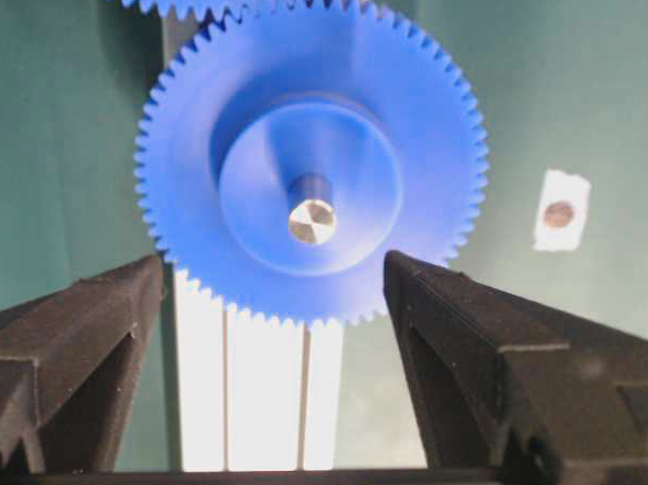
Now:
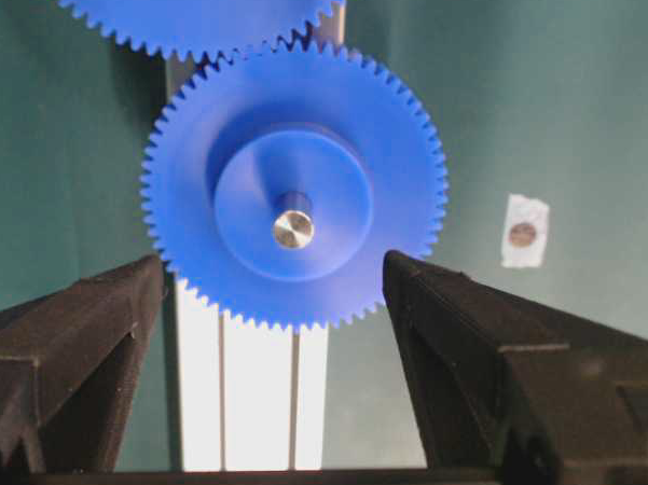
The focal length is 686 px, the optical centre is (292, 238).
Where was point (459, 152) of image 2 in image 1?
[493, 124]
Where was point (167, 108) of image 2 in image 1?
[164, 74]
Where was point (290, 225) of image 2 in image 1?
[309, 217]
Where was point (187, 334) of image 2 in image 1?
[187, 325]
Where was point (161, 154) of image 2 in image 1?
[157, 129]
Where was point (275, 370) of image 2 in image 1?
[284, 363]
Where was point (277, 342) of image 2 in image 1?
[287, 335]
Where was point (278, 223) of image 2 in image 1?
[295, 215]
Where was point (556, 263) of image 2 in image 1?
[595, 246]
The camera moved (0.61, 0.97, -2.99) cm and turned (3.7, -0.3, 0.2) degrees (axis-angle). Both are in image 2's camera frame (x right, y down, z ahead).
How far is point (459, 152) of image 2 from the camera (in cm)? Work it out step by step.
Same point in image 1: (493, 124)
Lens distortion: small
With the camera's turn undone = (493, 124) rotated by (-3.7, 0.3, -0.2) degrees = (495, 168)
Disparity in x = 495 − 459 = 36 px
Pixels from centre = 495 − 292 = 203 px
Depth = (focal length × move right − pixels from centre × move ahead) / disparity = (686 × 0.61 − 203 × (-2.99)) / 36 = (418.46 − (-606.97)) / 36 = 1025.43 / 36 = 28.5 cm
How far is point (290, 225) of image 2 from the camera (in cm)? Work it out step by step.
Same point in image 1: (309, 217)
Lens distortion: small
With the camera's turn undone = (309, 217) rotated by (-3.7, 0.3, -0.2) degrees = (313, 261)
Disparity in y = 261 − 225 = 36 px
Pixels from centre = 261 − 238 = 23 px
Depth = (focal length × move down − pixels from centre × move ahead) / disparity = (686 × 0.97 − 23 × (-2.99)) / 36 = (665.42 − (-68.77)) / 36 = 734.19 / 36 = 20.4 cm
